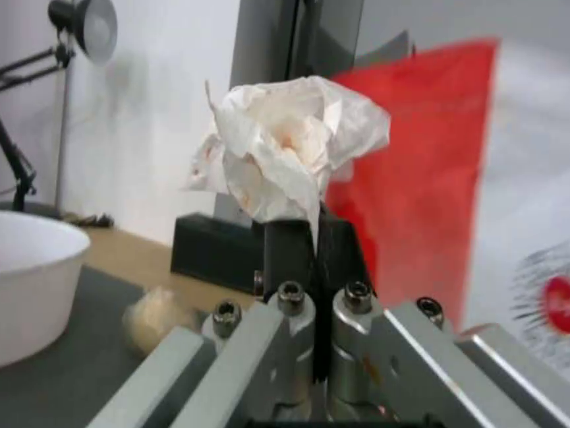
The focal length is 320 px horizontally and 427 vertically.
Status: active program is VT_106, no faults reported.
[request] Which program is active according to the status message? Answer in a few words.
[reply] Program VT_106.
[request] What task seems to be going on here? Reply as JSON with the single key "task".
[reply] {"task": "picking up crumpled paper with a gripper"}
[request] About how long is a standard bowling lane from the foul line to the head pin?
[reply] It is about 18.3 metres, or 60 feet, from the foul line to the head pin.
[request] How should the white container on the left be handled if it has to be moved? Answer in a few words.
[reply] Grip the rim, keep it level.
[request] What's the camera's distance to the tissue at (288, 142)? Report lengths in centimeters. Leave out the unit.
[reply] 13.5
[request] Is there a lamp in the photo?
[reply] Yes, there is a lamp with a jointed arm at the upper left.
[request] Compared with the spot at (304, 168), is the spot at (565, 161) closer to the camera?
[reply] No.
